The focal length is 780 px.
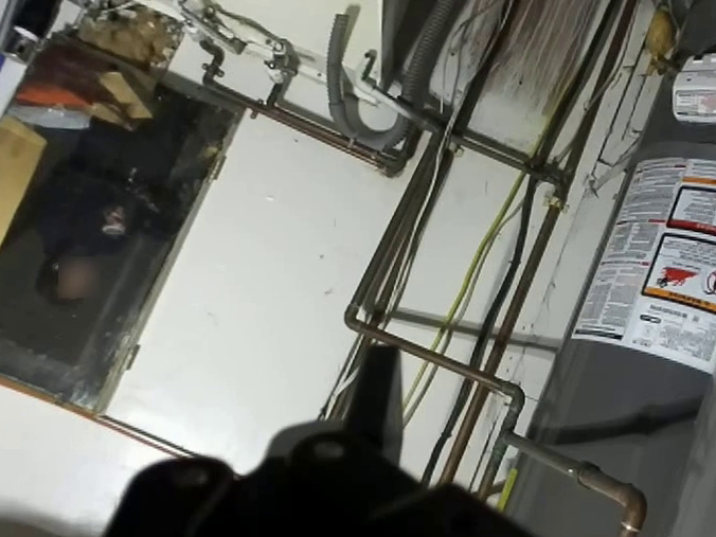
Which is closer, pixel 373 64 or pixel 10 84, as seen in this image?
pixel 373 64

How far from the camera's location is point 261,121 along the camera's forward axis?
184.6 centimetres

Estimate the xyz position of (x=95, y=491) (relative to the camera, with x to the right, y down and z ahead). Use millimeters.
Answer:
(-588, 510, 1869)

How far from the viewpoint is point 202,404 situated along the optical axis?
6.003 feet

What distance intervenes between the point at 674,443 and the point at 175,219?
3.877 feet

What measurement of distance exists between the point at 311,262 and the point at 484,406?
1.686 ft

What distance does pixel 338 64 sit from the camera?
1610 millimetres

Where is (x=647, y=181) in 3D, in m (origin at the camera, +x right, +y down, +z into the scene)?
(0.545, -0.165, 1.407)

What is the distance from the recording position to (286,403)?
181.0cm

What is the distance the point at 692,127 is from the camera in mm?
1368

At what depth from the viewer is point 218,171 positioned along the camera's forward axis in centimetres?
184.4

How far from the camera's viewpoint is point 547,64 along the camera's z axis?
171.4 centimetres

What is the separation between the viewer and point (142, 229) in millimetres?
1842

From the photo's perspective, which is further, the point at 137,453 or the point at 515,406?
the point at 137,453

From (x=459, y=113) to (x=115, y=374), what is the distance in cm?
96.9

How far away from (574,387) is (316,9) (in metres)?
0.88

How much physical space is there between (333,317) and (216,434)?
37.3 cm

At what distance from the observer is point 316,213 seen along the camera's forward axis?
71.77 inches

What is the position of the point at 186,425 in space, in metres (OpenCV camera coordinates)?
(-0.381, 0.356, 1.831)

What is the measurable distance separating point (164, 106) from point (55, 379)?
661 millimetres

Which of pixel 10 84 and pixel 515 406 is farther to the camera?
pixel 10 84
